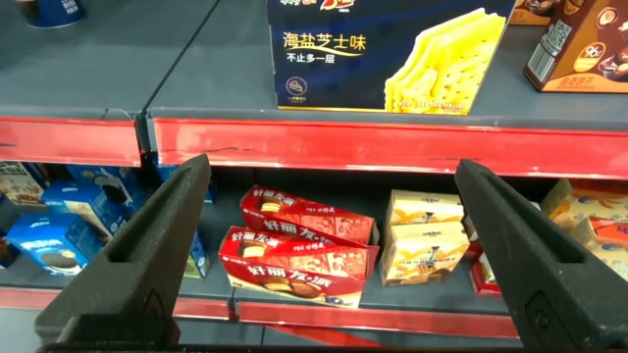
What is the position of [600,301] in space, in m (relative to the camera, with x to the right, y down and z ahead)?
(0.060, 0.026, 0.067)

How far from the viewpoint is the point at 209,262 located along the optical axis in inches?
24.50

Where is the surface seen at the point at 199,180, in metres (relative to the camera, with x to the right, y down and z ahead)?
(-0.038, 0.002, 0.107)

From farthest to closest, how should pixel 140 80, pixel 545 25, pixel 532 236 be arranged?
pixel 545 25, pixel 140 80, pixel 532 236

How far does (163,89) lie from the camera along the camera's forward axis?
0.981ft

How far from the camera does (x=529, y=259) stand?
0.081 m

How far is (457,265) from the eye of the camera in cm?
59.9

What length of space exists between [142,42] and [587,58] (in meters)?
0.442

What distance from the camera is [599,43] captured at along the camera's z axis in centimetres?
25.2

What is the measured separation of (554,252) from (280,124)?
21.7cm

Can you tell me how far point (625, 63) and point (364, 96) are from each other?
0.718ft

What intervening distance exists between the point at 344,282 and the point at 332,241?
0.069m

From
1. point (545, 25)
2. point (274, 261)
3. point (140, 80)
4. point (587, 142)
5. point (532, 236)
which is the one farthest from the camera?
point (274, 261)

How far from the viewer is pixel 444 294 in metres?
0.566

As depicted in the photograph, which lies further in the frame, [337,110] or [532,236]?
[337,110]

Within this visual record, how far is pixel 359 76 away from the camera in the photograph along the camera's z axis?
0.807 ft

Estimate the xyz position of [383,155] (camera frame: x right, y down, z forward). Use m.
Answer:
(0.061, -0.018, 0.277)

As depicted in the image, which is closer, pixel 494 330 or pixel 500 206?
pixel 500 206

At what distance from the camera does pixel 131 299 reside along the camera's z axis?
0.067 meters

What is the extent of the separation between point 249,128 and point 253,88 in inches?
1.92

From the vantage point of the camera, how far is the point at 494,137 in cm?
26.5

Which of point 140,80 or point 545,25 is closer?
point 140,80

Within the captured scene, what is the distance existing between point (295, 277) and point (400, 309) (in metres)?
0.195
